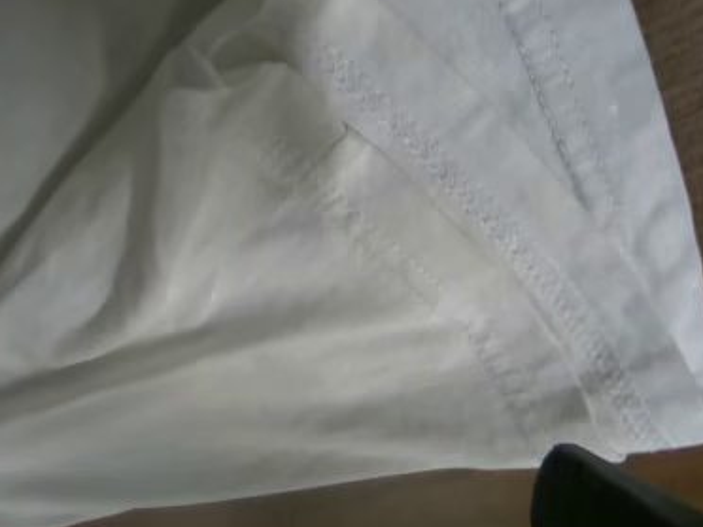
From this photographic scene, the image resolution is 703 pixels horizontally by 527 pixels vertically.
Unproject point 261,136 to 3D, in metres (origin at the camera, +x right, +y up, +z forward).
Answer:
(-0.022, 0.030, 0.144)

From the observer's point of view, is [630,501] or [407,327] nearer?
[630,501]

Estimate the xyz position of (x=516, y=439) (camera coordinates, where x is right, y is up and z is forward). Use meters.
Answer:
(0.050, -0.054, 0.202)

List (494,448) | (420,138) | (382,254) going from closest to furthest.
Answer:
(420,138) < (382,254) < (494,448)

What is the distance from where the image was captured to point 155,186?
0.154 metres

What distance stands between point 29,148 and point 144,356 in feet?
0.254

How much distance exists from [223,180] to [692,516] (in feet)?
0.373

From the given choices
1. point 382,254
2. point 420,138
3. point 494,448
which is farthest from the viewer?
point 494,448

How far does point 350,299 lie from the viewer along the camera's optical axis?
175 millimetres

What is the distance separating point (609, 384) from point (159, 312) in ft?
0.420

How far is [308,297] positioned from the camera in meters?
0.174

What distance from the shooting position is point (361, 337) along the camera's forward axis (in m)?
0.183

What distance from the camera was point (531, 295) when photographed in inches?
6.50

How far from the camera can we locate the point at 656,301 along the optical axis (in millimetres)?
161

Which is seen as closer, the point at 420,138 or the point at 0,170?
the point at 420,138

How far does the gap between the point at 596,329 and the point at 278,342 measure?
86mm

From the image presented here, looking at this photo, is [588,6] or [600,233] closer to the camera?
[588,6]

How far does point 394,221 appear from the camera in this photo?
156 millimetres

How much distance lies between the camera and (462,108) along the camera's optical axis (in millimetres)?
135

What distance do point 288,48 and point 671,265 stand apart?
0.330 ft

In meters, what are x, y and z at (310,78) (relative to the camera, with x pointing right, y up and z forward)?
(-0.009, 0.041, 0.134)

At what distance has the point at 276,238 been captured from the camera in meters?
0.163

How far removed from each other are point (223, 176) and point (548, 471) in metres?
0.096
